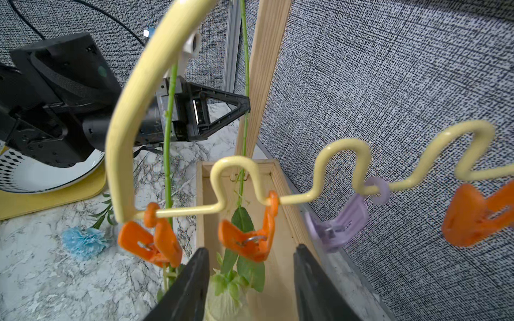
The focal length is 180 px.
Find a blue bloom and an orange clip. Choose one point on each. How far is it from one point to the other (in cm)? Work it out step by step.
Blue bloom: pixel (86, 242), depth ~ 33.0 cm
Orange clip: pixel (163, 243), depth ~ 11.6 cm
Difference across the image ~ 26.4 cm
Depth difference = 33.0 - 11.6 = 21.4 cm
Straight-line distance = sqrt(difference across the image**2 + depth difference**2) = sqrt(26.4**2 + 21.4**2) = 34.0 cm
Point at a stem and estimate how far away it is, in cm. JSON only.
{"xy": [247, 88], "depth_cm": 34.5}
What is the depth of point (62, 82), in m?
0.167
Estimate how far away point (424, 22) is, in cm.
26.1
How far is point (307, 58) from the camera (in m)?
0.462
